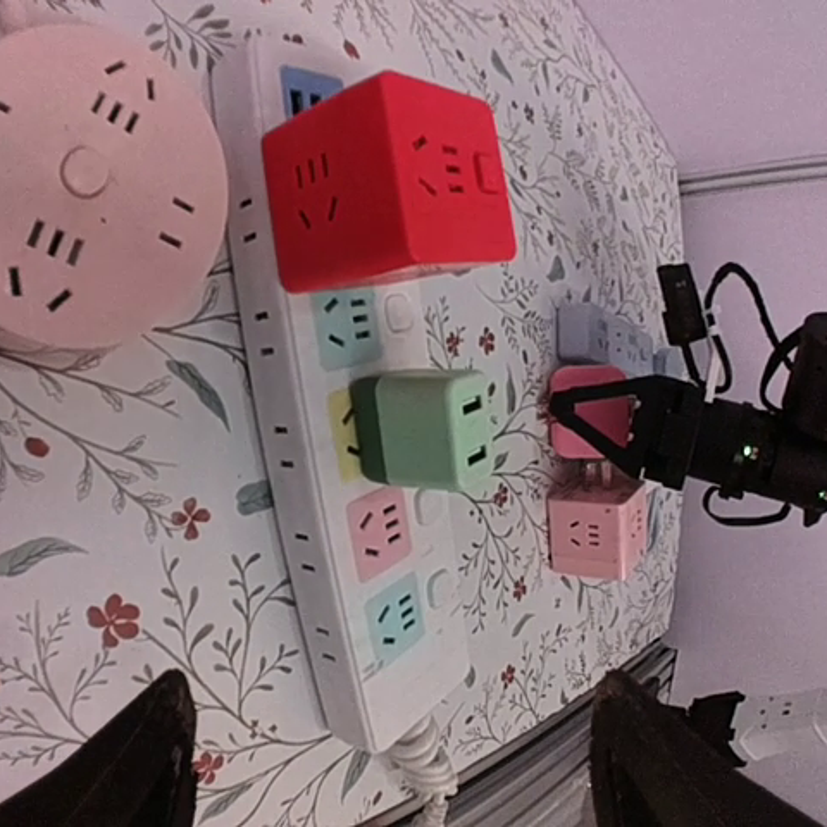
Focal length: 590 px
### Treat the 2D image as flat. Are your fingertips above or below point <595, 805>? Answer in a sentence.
The fingertips appear above point <595, 805> in the 2D image.

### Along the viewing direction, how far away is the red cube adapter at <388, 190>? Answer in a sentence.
The z-distance from the camera to the red cube adapter at <388, 190> is 0.156 m.

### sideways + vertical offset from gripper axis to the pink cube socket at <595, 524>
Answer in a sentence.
To center the pink cube socket at <595, 524> on the tool axis, the gripper moves 0.138 m to the right and 0.149 m down.

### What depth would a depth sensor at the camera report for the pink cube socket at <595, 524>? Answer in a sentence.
In camera coordinates, the pink cube socket at <595, 524> has a depth of 0.384 m.

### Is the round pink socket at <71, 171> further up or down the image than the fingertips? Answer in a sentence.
The round pink socket at <71, 171> is further up in the image.

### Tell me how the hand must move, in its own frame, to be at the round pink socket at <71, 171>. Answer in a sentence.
Measured from the fingertips in the gripper frame, the round pink socket at <71, 171> lies 0.089 m to the left, 0.088 m up and 0.089 m forward.

